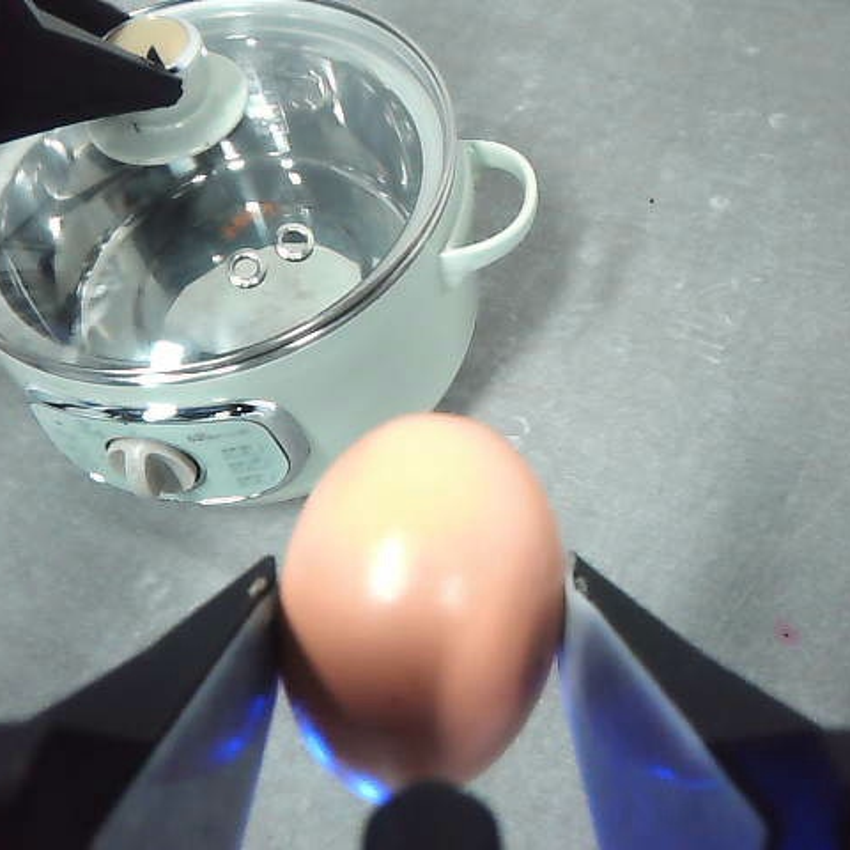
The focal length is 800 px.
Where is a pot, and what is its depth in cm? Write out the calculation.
Location: (369, 381)
Edge pixels: (28, 402), (445, 87)
Span in pixels = sqrt((445 - 28)^2 + (402 - 87)^2) = 523 px
Actual span: about 23.3 cm
Distance from the camera = focal length * actual span / span in pixels = 800 * 23.3 / 523 = 35.6 cm
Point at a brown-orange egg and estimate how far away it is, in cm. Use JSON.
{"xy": [424, 583], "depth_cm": 10.1}
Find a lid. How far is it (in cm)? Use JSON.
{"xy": [105, 247], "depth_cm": 45.6}
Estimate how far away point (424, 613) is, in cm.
10.0
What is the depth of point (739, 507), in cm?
40.0
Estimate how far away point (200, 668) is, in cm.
9.1
